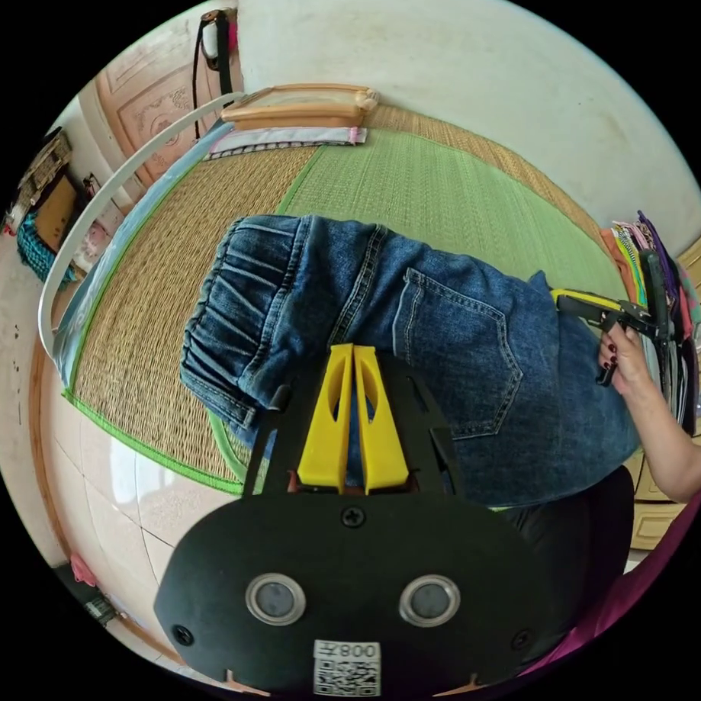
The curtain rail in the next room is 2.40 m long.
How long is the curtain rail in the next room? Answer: The curtain rail in the next room is 2.40 m long.
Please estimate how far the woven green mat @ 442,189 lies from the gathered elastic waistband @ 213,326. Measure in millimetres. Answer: 598 mm.
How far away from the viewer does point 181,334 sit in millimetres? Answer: 281 mm.
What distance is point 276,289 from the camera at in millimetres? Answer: 226 mm.
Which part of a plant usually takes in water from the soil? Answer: The roots
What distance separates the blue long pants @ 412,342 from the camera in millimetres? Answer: 261 mm.
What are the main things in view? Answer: In view are a pair of blue jeans, woven green and straw-coloured mats, black and yellow grippers, a person's hand and arm, a stack of clothes, a pale floor and a door.
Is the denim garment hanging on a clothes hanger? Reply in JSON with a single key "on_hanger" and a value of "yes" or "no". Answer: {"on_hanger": "no"}
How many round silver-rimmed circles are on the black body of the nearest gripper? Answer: There are two round silver-rimmed circles.
